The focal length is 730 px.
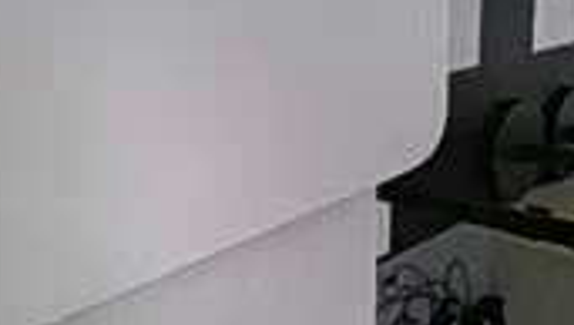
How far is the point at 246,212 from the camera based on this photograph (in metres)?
0.398

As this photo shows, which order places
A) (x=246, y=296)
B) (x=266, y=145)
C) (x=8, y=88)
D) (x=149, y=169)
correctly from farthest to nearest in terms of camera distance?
1. (x=246, y=296)
2. (x=266, y=145)
3. (x=149, y=169)
4. (x=8, y=88)

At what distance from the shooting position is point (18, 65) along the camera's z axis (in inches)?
11.25

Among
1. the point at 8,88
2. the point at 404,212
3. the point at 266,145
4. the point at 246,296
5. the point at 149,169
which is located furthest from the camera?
the point at 404,212

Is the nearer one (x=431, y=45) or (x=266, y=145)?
(x=266, y=145)

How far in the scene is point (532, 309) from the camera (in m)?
2.282

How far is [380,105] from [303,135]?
0.075 m

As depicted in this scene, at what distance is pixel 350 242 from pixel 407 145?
0.092 metres

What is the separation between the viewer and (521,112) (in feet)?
7.397

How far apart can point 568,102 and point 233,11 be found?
238.2 cm

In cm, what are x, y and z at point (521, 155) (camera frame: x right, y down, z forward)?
(69.8, -2.0, 223.4)

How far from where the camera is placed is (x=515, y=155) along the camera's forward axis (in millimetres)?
2245

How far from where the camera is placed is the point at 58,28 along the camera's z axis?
296mm

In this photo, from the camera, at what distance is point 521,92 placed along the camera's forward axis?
230.8cm

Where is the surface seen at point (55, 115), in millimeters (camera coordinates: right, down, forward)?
(-98, -20, 301)

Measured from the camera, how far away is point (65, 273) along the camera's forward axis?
31.9cm

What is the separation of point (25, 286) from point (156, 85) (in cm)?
10.8

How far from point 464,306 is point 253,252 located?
1.863 m

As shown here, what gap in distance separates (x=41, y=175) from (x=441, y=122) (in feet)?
1.031

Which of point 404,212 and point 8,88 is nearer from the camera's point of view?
point 8,88

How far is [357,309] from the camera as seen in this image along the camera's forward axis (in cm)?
57.3

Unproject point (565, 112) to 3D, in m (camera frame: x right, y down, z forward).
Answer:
(0.937, -0.171, 2.532)
